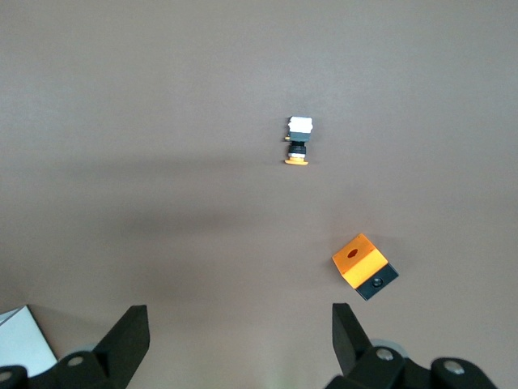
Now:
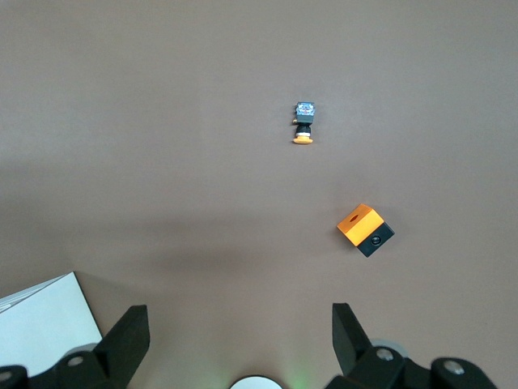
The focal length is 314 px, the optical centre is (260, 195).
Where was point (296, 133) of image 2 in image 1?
[289, 152]
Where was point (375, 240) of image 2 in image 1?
[377, 282]
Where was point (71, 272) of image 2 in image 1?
[24, 306]
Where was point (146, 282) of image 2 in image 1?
[114, 316]
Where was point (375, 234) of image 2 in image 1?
[377, 276]
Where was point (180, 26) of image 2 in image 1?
[143, 12]
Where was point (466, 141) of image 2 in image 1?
[485, 164]
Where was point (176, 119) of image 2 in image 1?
[141, 131]
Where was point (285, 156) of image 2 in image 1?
[274, 178]
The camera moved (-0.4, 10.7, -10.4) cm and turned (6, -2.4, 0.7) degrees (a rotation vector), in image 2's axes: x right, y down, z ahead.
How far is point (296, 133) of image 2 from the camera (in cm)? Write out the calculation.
Same point in image 1: (289, 152)
Lens distortion: small
With the camera's turn undone = (289, 152) rotated by (-6, 2.4, -0.7) degrees = (302, 185)
Shift in y = 185 - 133 = 52 px
Pixels from centre = 185 - 195 = -10 px
Depth = (focal length × move down - pixels from centre × move ahead) / shift = (314 × 10.7 - (-10) × (-10.4)) / 52 = (3359.8 - 104) / 52 = 3255.8 / 52 = 62.6 cm
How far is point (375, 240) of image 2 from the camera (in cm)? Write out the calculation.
Same point in image 1: (377, 282)
Lens distortion: small
With the camera's turn undone = (377, 282) rotated by (-6, 2.4, -0.7) degrees = (398, 319)
Shift in y = 319 - 240 = 79 px
Pixels from centre = 319 - 195 = 124 px
Depth = (focal length × move down - pixels from centre × move ahead) / shift = (314 × 10.7 - 124 × (-10.4)) / 79 = (3359.8 - (-1289.6)) / 79 = 4649.4 / 79 = 58.9 cm
